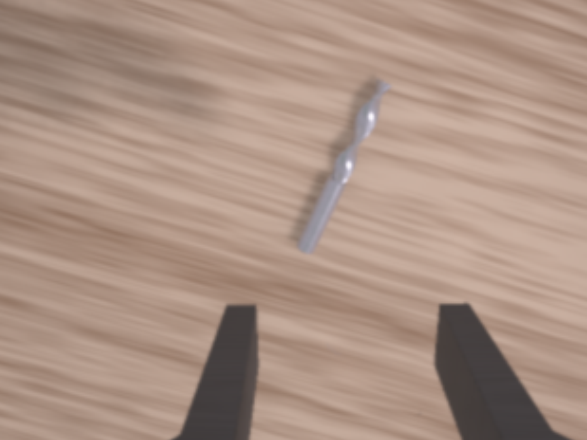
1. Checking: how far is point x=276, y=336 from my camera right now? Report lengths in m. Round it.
0.27 m.
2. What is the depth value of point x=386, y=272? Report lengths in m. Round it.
0.25 m.
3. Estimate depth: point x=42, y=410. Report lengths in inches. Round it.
12 in.
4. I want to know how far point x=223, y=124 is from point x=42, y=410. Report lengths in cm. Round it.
19 cm.
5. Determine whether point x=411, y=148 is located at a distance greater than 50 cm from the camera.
No.
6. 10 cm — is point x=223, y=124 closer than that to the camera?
No.
